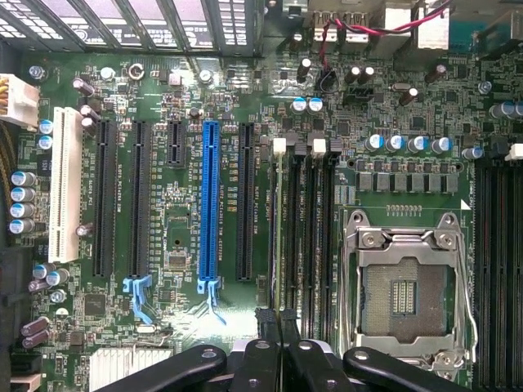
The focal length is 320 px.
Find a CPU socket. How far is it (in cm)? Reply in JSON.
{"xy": [404, 285], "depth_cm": 19.1}
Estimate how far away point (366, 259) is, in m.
0.187
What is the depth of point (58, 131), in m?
0.176
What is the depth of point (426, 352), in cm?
18.8
